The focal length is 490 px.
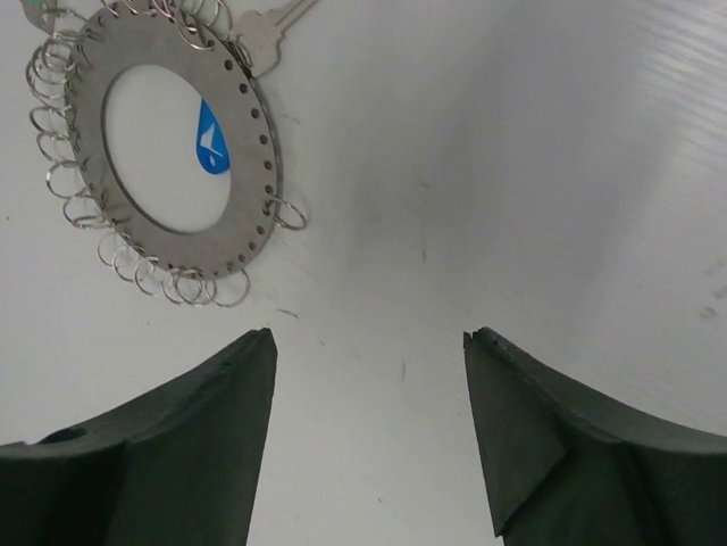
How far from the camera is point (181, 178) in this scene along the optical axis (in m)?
0.267

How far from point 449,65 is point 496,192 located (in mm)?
53

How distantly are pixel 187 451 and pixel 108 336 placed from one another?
311 millimetres

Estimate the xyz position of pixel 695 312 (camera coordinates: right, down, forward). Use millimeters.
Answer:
(127, 15, 183)

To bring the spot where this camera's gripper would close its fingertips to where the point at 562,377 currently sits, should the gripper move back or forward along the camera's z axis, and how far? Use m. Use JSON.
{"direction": "back", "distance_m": 0.052}

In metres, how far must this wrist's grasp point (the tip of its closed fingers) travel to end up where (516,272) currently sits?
0.088

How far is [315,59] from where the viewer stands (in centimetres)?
20.9

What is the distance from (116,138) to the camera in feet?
0.907

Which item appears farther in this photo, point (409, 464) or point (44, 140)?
point (44, 140)

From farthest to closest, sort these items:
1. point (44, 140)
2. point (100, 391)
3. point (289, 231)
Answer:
point (100, 391)
point (44, 140)
point (289, 231)

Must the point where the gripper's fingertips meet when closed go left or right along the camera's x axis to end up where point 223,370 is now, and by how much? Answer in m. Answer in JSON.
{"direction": "left", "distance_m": 0.032}

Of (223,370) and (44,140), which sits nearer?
(223,370)

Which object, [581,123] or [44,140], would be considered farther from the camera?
[44,140]

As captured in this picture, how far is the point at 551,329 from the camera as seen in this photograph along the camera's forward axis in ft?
0.690

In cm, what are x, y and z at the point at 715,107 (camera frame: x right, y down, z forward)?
(11.5, -5.4, 15.8)

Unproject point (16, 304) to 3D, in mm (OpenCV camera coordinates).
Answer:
(-270, 24, 384)

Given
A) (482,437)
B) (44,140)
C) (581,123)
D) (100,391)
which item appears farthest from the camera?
(100,391)

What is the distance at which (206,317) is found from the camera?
30.0 cm

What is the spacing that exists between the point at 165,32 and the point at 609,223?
0.713 feet

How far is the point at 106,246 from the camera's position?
314 mm

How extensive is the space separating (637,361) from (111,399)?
14.26 inches

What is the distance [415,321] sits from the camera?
0.782 feet

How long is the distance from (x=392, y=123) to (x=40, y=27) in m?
0.208

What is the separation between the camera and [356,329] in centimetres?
25.5

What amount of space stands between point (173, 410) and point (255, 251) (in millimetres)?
182

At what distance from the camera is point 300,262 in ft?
0.833

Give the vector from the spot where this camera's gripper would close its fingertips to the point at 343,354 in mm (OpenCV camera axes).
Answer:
(-12, 25, 116)
